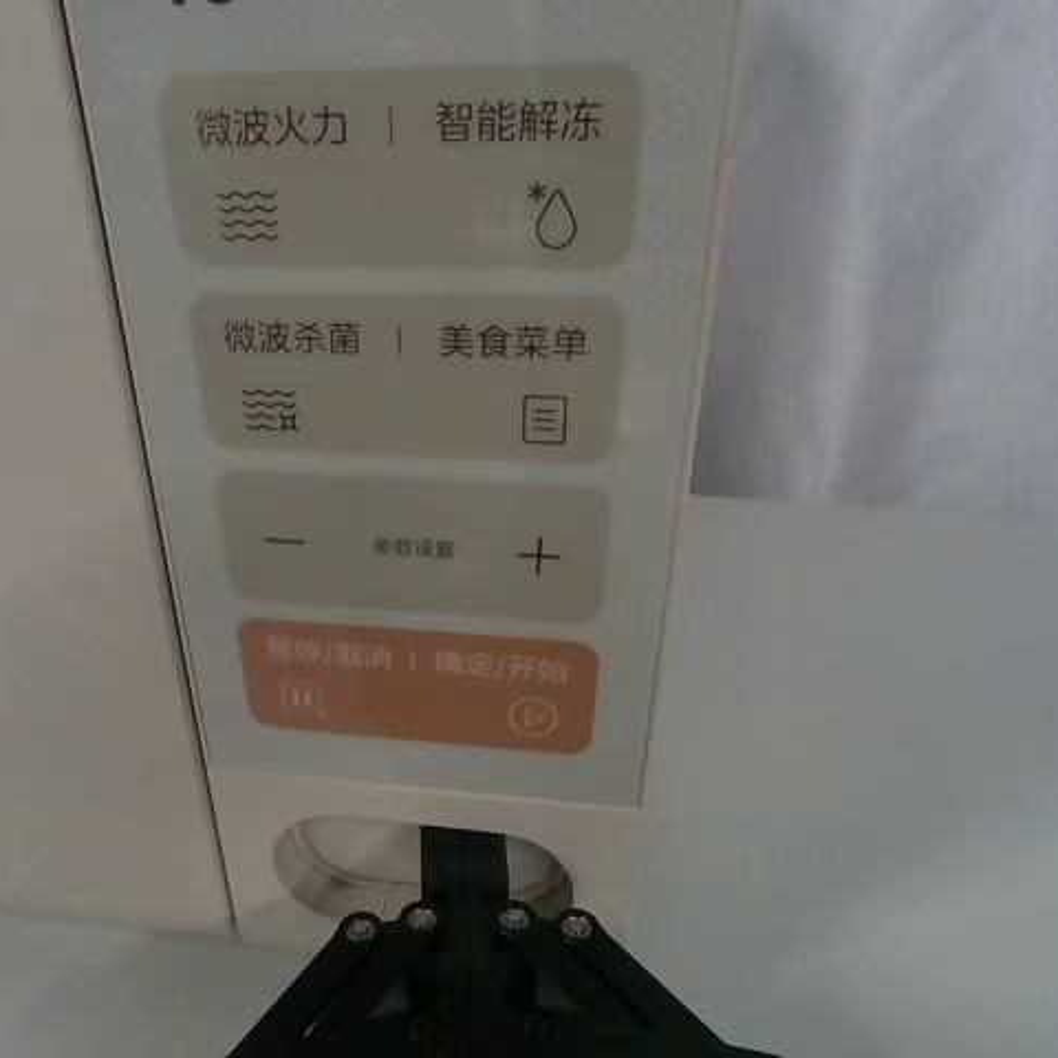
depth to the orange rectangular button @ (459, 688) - 14.2 centimeters.
